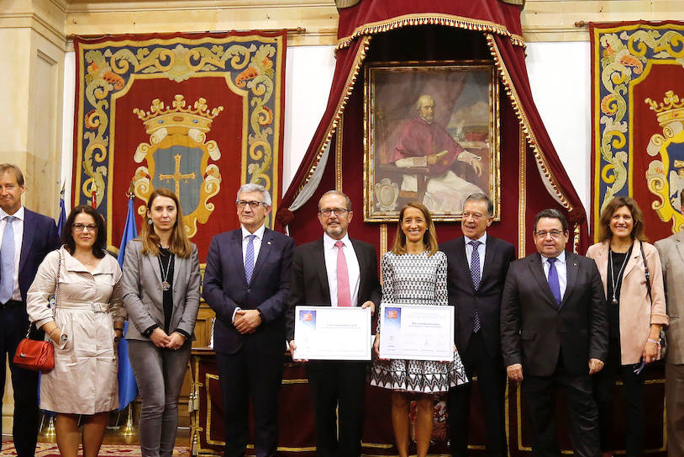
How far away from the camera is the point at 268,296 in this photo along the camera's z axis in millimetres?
4428

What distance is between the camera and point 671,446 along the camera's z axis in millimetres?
4469

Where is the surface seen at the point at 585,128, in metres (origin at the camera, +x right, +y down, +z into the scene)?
(2.08, -0.85, 7.00)

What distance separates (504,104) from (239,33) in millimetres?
2384

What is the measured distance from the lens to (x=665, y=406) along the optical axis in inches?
182

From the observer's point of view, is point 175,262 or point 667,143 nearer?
point 175,262

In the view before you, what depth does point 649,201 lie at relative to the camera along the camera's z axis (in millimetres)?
6750

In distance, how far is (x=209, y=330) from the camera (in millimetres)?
7016

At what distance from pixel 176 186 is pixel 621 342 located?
13.9ft

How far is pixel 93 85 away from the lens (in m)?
7.49

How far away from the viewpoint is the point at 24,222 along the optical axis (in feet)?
15.3

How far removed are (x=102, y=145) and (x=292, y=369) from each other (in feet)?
11.0

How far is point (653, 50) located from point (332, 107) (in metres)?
2.77

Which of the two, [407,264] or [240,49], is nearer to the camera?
[407,264]

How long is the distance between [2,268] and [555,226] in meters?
3.02

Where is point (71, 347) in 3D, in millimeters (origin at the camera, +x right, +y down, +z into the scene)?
(-1370, 603, 4233)

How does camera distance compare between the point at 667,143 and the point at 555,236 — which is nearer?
the point at 555,236

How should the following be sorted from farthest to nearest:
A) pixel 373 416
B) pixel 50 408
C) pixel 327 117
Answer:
pixel 327 117 → pixel 373 416 → pixel 50 408

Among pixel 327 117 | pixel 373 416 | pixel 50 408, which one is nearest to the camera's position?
pixel 50 408

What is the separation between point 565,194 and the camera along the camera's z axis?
6.54 m

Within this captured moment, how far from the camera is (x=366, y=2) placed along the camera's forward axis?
666 centimetres

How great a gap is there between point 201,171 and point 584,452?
13.8ft

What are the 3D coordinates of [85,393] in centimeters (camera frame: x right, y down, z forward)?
(-129, 83, 421)
